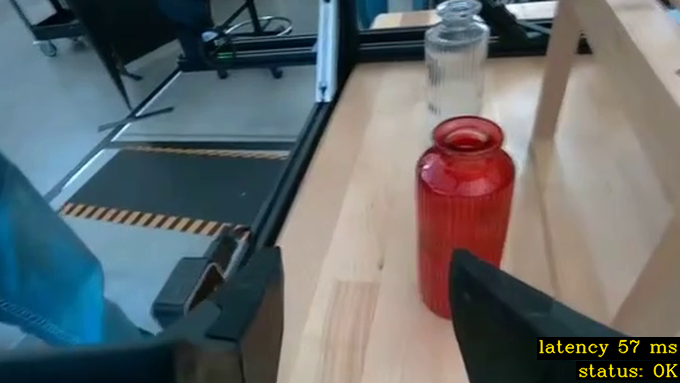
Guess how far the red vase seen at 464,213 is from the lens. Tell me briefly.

21.1 centimeters or so.

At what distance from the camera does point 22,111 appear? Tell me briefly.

About 276.1 centimeters from the camera.

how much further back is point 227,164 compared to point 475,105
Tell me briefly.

Depth difference is 153.5 centimeters.

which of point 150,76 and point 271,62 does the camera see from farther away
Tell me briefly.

Point 150,76 is deeper.

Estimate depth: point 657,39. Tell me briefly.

Maybe 17.5 centimeters.

